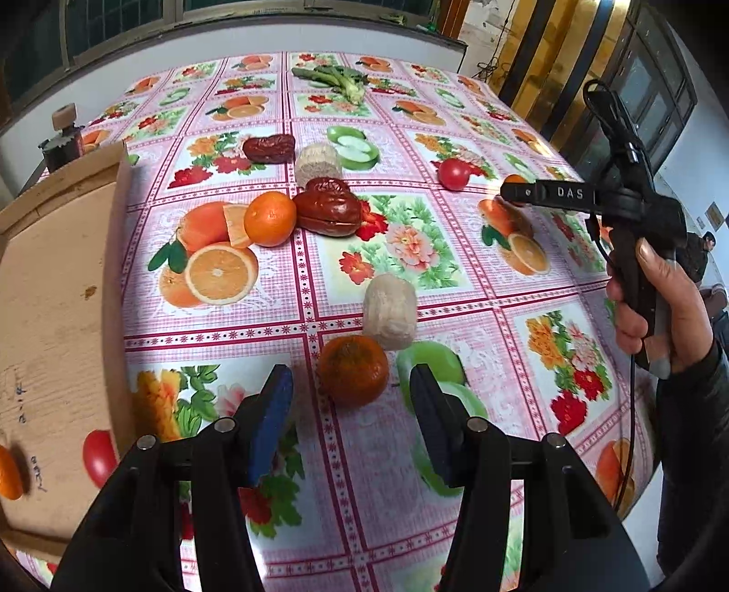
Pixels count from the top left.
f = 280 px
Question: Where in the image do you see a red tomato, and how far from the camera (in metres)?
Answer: (454,174), 0.220 meters

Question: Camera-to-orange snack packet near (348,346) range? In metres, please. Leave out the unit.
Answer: No orange snack packet in view.

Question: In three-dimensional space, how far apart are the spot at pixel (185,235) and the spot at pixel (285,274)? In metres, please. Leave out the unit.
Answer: 0.081

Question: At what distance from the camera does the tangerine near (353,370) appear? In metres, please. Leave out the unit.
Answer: 0.113

